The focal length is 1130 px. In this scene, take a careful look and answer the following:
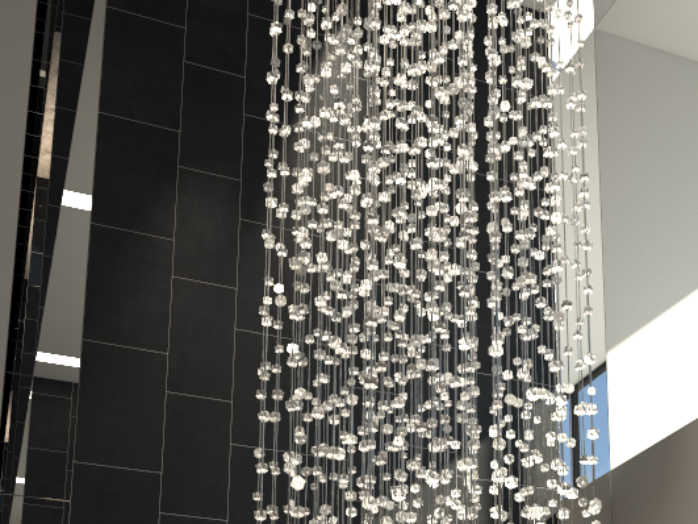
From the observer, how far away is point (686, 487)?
5033mm

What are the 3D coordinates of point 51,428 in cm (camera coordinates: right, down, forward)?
(-125, 69, 490)

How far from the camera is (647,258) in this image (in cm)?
642

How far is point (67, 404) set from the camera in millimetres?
4975

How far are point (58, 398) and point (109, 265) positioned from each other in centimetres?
68

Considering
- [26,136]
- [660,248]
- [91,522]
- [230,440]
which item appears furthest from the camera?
[660,248]

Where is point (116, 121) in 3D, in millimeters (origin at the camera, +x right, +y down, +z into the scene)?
(-1049, -589, 5703)

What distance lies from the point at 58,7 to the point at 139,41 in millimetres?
373

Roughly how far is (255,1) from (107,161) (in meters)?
1.23

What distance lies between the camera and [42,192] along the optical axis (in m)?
5.41

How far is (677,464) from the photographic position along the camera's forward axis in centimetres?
515

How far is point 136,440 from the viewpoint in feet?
16.4

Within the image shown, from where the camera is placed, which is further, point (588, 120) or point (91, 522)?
point (588, 120)

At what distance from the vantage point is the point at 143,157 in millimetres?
5662

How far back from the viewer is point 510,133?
21.2 ft

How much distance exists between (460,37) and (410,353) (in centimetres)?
133

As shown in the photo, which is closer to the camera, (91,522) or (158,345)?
(91,522)

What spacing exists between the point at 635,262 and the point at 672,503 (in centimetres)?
166

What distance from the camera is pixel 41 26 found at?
5.80 m

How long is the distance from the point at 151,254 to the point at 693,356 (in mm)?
2916

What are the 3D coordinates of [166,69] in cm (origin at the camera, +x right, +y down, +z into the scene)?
(-84, -84, 592)

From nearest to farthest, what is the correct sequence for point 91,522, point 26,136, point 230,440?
point 91,522 < point 230,440 < point 26,136

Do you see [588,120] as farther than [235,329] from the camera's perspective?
Yes
